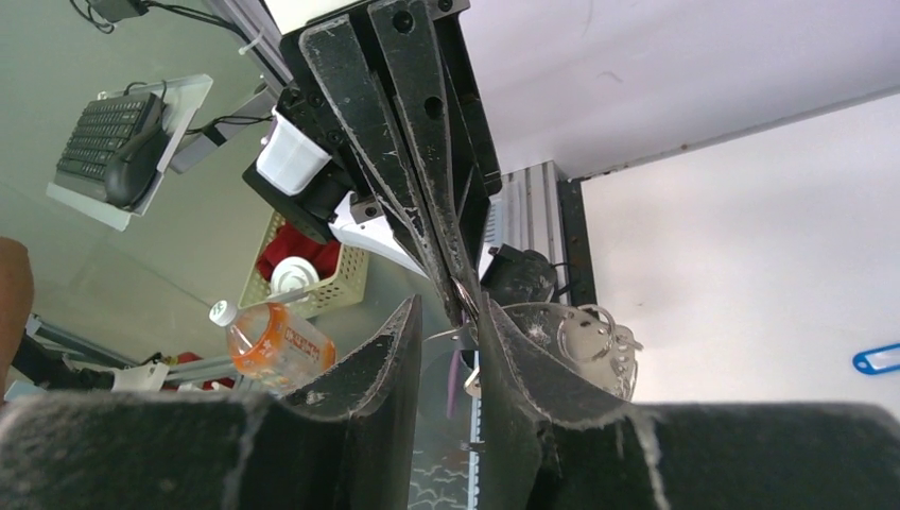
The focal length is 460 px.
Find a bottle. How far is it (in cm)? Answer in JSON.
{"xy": [282, 351], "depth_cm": 60.4}
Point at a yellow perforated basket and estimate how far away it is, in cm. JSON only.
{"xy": [339, 291], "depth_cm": 73.9}
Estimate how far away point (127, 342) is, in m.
1.838
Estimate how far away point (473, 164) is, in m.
0.208
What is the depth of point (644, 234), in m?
0.600
